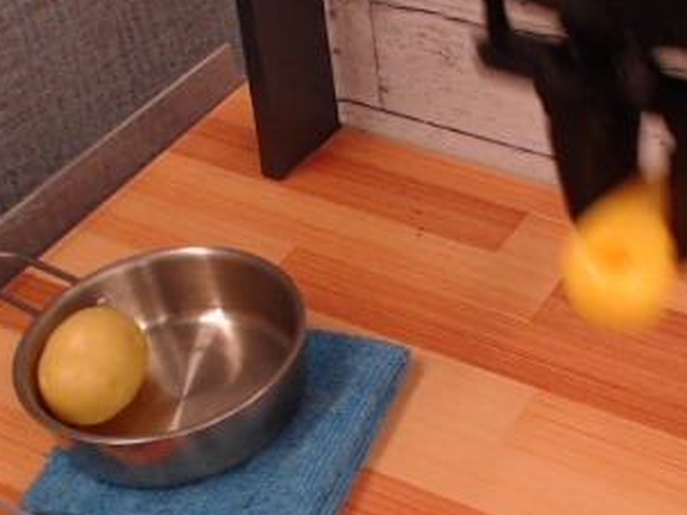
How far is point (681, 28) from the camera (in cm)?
32.0
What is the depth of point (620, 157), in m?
0.37
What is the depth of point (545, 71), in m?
0.36
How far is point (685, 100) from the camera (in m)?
0.34
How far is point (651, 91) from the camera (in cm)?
34.5
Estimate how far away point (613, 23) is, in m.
0.33
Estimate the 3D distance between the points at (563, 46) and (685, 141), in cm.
4.1
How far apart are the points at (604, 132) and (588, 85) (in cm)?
1.6
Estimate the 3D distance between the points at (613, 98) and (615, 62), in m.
0.009
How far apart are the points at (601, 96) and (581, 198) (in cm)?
3.3
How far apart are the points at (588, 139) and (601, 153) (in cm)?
0.8
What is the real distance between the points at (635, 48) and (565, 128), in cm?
3.5
